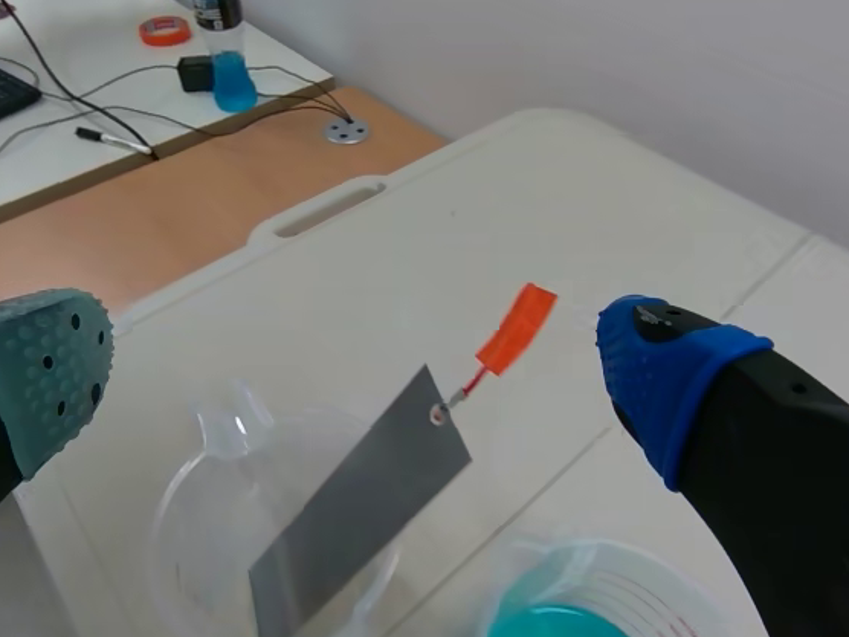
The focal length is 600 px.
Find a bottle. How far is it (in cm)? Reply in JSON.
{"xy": [219, 31], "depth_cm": 87.3}
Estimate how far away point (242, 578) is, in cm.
29.3
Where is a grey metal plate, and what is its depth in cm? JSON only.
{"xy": [355, 512], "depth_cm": 23.2}
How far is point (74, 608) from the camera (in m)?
0.282
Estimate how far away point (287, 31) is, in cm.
111.7
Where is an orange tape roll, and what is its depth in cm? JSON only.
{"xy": [165, 31], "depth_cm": 112.6}
